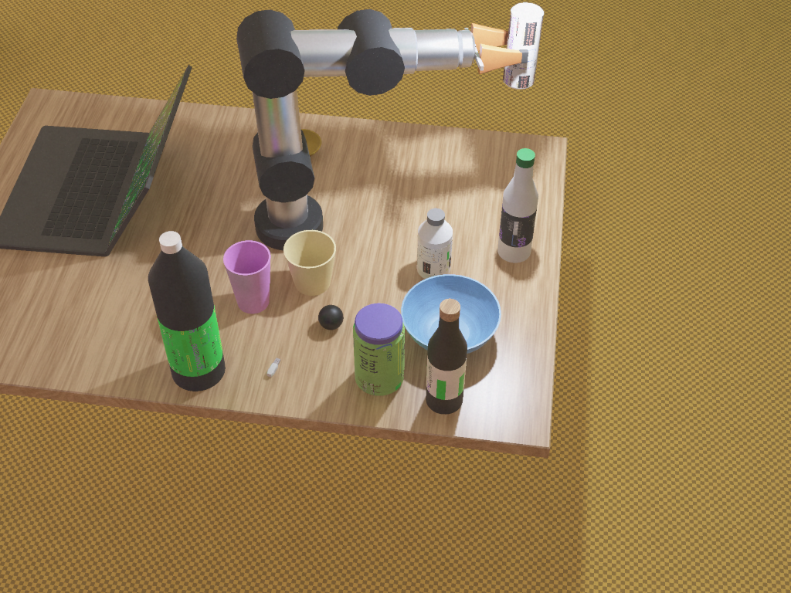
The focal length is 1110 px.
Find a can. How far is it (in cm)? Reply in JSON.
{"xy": [524, 39], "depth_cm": 178.9}
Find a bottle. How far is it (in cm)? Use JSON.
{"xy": [186, 316], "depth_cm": 165.0}
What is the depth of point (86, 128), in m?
2.192
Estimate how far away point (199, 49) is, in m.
3.557
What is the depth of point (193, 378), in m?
1.766
